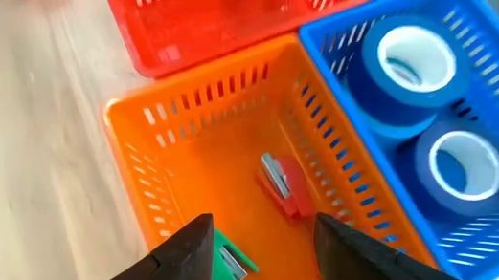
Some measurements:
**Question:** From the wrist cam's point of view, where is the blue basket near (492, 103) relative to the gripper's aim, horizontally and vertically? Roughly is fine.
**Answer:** Move the gripper 15 centimeters to the right and 3 centimeters up.

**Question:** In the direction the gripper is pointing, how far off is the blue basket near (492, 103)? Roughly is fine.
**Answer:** Around 10 centimeters to go.

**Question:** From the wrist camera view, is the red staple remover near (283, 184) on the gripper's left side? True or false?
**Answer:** false

